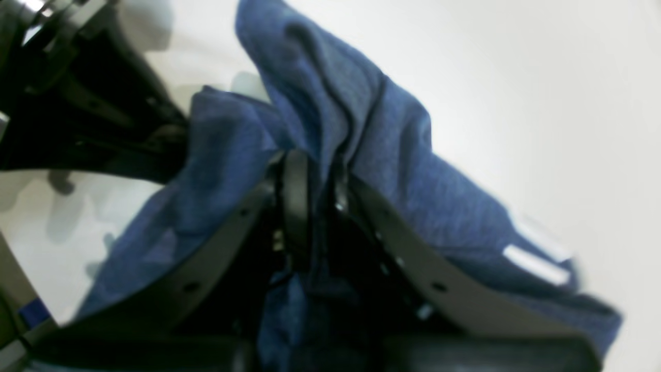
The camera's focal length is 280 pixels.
Which one is more in the foreground, the point at column 559, row 113 or the point at column 384, row 213?
A. the point at column 559, row 113 B. the point at column 384, row 213
B.
Give me the depth of the point at column 624, row 173.
A. 528 mm B. 165 mm C. 243 mm D. 359 mm
B.
Camera distance of the point at column 26, row 239?
A. 334 mm B. 162 mm C. 232 mm
B.
Estimate the distance from the camera to the point at column 488, row 129.
A. 95 mm B. 158 mm
B.
How far into the scene is the point at column 619, row 71, counting from the camera?
A. 39 mm B. 79 mm C. 319 mm D. 158 mm
D.
What's the as-the-crow-flies distance from the point at column 384, row 213 to the point at column 559, row 113?
A. 145 mm B. 270 mm
A.
What distance is the point at column 190, row 66 from the camera at?
A. 160 mm B. 242 mm
A.
